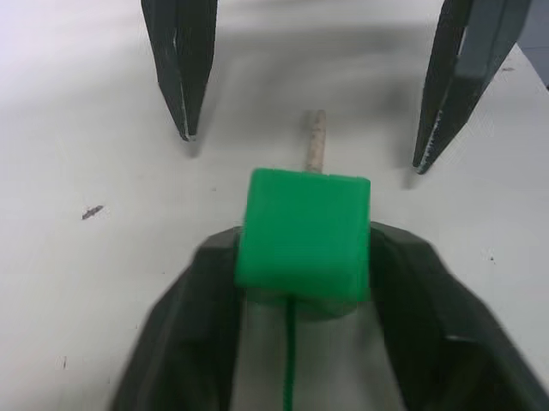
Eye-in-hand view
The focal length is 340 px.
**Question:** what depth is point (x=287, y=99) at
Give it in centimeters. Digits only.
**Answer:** 12.5

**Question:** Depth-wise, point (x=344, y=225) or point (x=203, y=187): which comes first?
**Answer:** point (x=344, y=225)

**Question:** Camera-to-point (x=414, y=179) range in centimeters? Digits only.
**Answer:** 10.6

